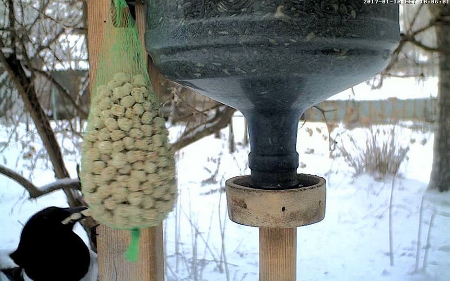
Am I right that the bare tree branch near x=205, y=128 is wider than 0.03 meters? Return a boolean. true
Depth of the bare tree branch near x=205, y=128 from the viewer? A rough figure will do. 2.9 meters
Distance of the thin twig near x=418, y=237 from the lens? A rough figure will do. 3.2 meters
